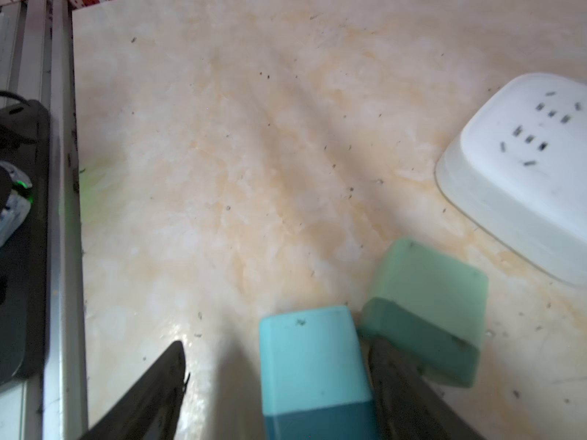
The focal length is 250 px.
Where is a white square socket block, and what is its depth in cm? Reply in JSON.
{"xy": [530, 167], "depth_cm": 12.0}
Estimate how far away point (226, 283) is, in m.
0.136
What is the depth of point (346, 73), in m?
0.207
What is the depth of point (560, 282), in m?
0.125
